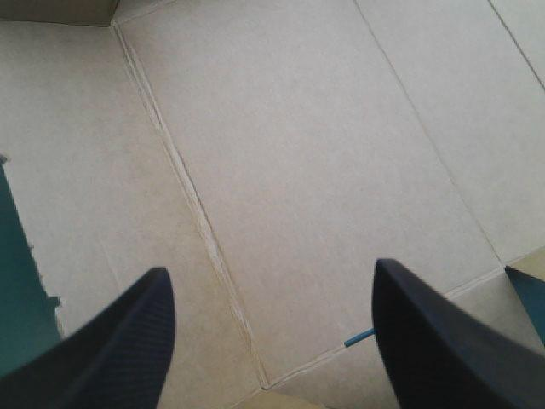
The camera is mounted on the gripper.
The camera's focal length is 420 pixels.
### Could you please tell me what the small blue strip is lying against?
The brown cardboard

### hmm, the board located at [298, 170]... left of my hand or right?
right

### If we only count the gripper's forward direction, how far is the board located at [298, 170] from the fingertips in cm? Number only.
18.5

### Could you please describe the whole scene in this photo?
The photo looks closely at a flat, light brown cardboard surface with several creases or fold lines running across it. Two dark gripper fingers reach in from the bottom edge. There are dark teal areas at the left edge and near the lower right corner, along with a small blue strip between the fingers.

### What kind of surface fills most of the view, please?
Creased light brown cardboard

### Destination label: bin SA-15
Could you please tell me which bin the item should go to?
The item should go to bin SA-15.

